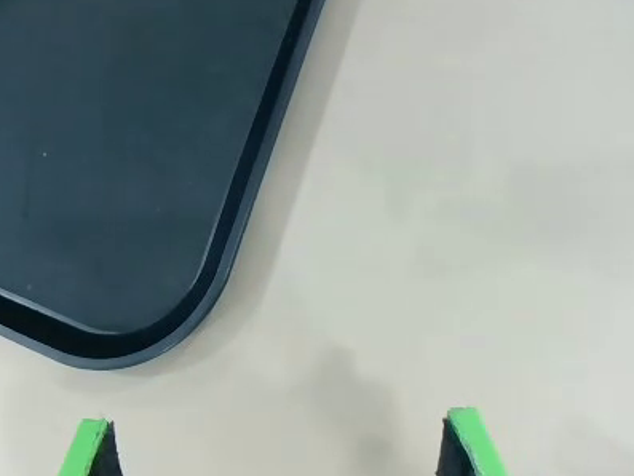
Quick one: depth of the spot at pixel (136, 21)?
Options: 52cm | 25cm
25cm
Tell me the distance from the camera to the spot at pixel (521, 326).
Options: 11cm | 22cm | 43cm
22cm
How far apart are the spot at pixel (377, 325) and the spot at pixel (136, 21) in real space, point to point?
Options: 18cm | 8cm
18cm
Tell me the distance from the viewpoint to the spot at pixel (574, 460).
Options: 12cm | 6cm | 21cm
21cm
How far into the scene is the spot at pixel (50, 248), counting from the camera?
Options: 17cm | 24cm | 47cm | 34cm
24cm
